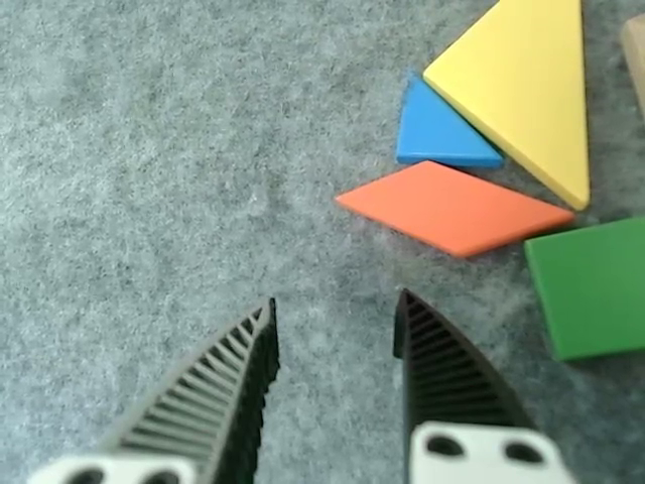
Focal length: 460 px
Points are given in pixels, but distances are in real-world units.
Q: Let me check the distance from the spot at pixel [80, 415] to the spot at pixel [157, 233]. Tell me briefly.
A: approx 0.077 meters
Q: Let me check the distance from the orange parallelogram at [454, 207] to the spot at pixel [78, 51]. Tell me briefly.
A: approx 0.189 meters
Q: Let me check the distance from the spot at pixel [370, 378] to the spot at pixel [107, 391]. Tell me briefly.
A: approx 0.103 meters
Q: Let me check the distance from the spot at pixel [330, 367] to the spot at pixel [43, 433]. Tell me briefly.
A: approx 0.122 meters
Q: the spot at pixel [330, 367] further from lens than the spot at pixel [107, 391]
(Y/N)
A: N
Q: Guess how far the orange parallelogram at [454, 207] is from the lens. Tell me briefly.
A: Maybe 0.135 meters.
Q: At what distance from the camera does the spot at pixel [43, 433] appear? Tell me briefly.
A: The spot at pixel [43, 433] sits about 0.183 meters away.
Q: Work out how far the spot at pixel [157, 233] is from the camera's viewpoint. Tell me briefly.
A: Depth: 0.183 meters.
